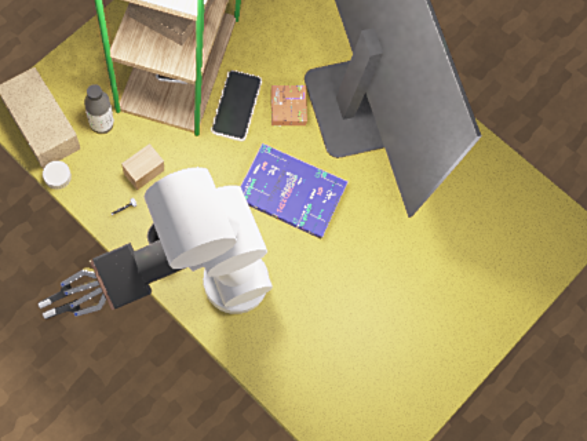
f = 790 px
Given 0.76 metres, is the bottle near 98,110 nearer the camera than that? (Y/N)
N
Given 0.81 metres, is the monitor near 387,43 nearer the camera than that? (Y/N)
N
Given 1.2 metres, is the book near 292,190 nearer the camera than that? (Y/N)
N
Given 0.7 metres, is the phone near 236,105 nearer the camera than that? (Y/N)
N
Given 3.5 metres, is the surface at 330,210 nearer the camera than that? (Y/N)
Y
